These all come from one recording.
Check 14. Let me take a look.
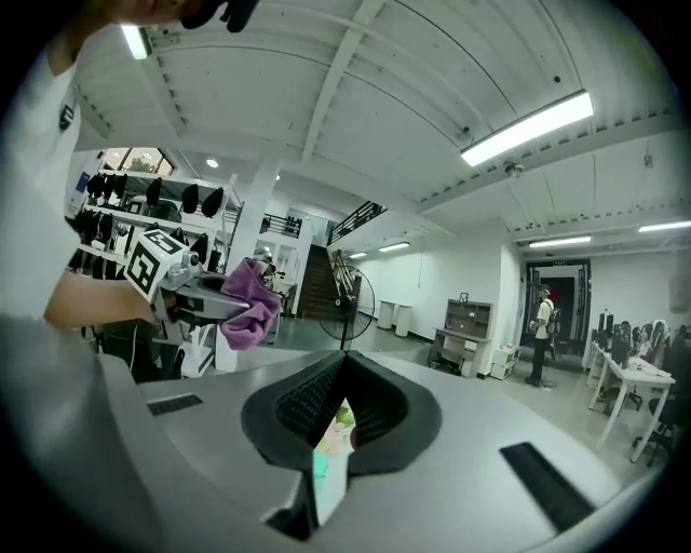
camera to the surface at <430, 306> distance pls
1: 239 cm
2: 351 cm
2

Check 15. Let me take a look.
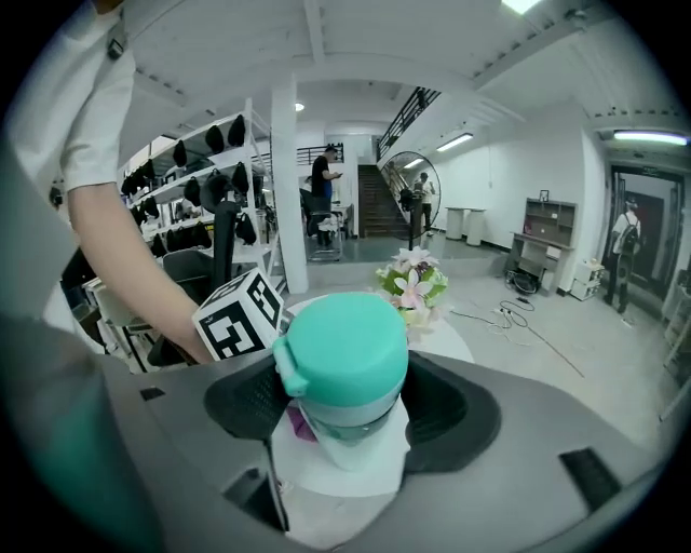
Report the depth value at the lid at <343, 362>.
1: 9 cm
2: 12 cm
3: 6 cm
3

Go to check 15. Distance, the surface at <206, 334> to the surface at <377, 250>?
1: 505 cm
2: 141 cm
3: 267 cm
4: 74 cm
3

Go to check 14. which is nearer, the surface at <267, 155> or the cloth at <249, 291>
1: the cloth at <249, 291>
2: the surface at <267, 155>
1

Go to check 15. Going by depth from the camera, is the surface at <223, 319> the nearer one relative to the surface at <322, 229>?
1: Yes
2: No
1

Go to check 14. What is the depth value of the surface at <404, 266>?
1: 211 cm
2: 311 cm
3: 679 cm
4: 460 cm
4

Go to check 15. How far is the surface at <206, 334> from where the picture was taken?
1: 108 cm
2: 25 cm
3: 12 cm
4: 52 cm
3

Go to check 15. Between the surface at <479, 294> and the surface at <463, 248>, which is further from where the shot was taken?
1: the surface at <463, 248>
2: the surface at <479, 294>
1

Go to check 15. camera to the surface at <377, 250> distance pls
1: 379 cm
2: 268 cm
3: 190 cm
2

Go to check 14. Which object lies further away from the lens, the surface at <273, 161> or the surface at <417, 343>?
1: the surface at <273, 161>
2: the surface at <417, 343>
2

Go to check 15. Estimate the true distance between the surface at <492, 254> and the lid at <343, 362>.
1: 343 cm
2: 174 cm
1

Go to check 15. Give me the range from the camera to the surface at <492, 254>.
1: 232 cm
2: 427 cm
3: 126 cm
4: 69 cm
1

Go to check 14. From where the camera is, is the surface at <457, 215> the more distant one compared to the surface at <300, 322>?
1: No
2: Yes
1

